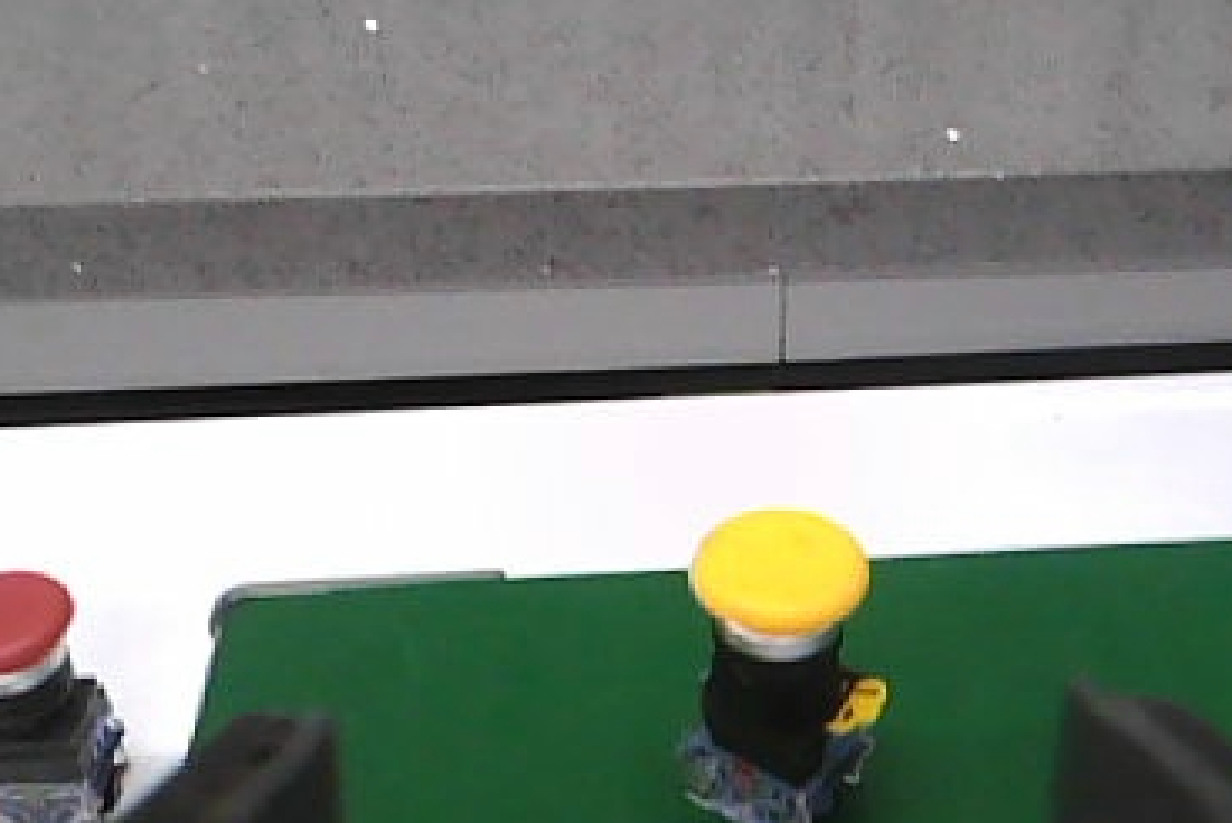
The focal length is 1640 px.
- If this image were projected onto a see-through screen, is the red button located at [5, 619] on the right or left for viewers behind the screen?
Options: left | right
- right
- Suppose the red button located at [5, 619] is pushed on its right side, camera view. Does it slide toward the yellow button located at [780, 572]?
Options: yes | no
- no
